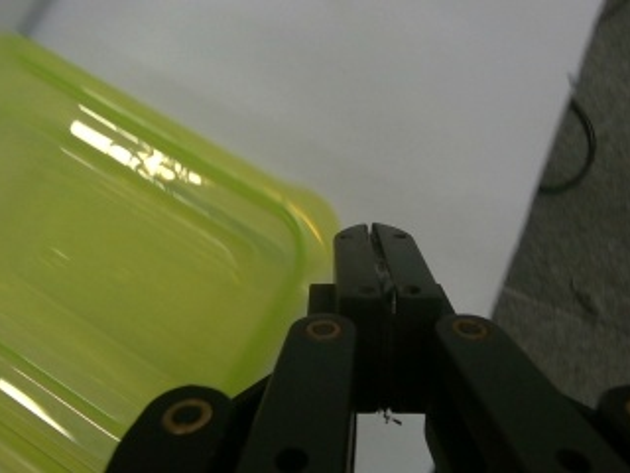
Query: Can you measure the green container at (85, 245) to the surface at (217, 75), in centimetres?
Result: 9.6cm.
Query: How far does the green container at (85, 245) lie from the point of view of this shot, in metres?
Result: 0.189m.
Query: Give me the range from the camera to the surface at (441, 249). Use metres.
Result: 0.181m.
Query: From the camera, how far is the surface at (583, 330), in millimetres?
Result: 735mm.
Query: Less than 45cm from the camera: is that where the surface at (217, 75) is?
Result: Yep.
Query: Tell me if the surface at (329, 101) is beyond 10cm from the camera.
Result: Yep.
